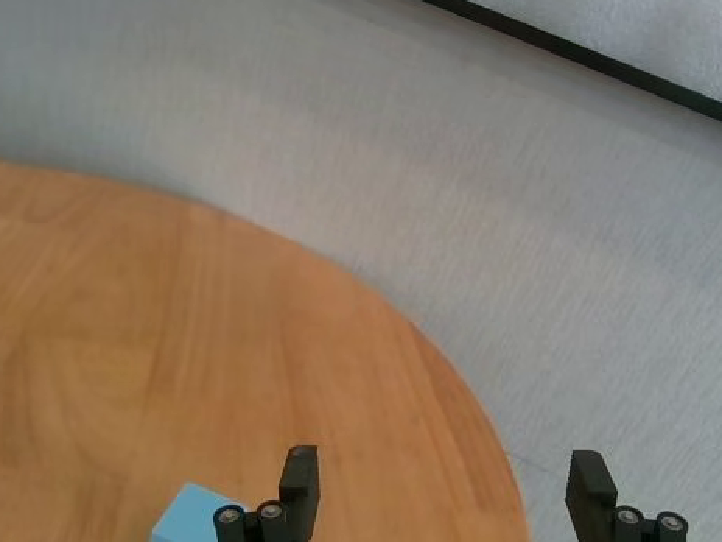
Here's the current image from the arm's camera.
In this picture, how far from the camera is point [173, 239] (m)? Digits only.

0.528

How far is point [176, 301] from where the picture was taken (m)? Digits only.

0.449

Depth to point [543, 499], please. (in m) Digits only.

0.596

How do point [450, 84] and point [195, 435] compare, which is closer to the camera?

point [195, 435]

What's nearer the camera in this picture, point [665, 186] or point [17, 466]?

point [17, 466]

